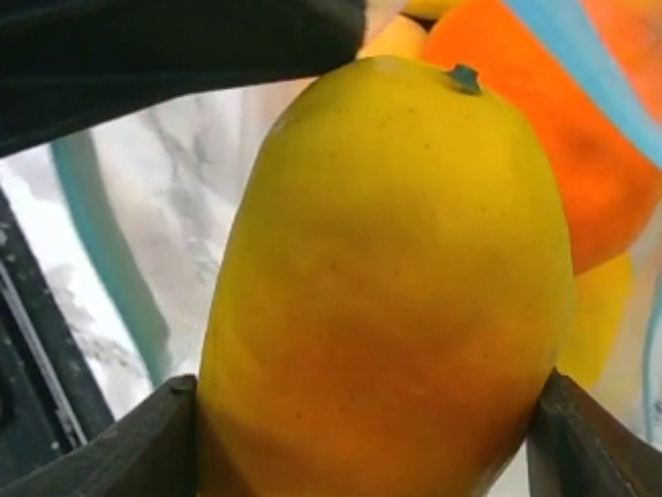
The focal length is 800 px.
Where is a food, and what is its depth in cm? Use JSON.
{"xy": [394, 295], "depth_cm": 11.1}
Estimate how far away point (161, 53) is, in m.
0.115
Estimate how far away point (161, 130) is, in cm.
37.5
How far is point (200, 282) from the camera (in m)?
0.357
